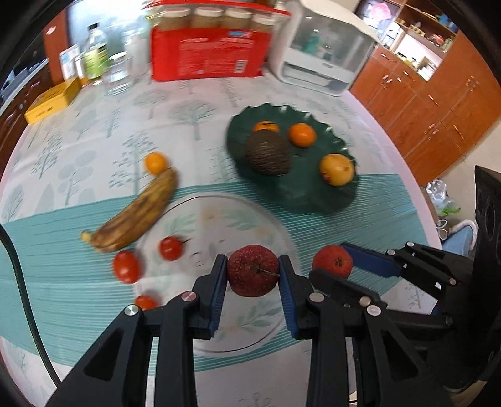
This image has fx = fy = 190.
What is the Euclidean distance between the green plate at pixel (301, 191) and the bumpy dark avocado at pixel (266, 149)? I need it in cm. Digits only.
8.5
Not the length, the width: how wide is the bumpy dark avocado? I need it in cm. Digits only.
5.9
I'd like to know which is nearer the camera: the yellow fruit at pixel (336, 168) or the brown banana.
brown banana
